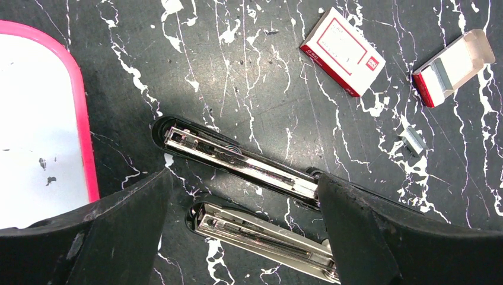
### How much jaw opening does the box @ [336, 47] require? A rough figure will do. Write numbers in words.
Four centimetres

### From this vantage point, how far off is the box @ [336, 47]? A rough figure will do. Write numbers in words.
Twenty-one centimetres

